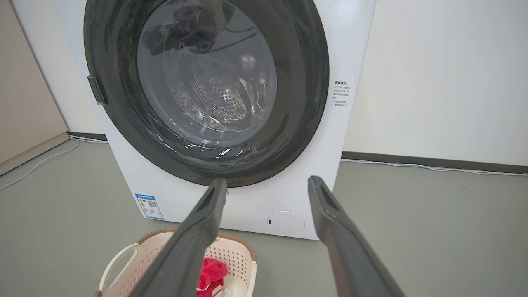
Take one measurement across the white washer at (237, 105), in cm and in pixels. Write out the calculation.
True size ~ 55.6 cm
Endpoints: (88, 87), (349, 120)
Size in pixels = sqrt((349 - 88)**2 + (120 - 87)**2) = 263 px
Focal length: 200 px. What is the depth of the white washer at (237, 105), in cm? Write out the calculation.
Depth = focal length * true size / size in pixels = 200 * 55.6 / 263 = 42.3 cm
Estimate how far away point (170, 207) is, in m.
0.640
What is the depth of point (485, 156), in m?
0.853
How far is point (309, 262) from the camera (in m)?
0.573
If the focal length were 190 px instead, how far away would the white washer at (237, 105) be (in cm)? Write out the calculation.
Depth = focal length * true size / size in pixels = 190 * 55.6 / 263 = 40.2 cm
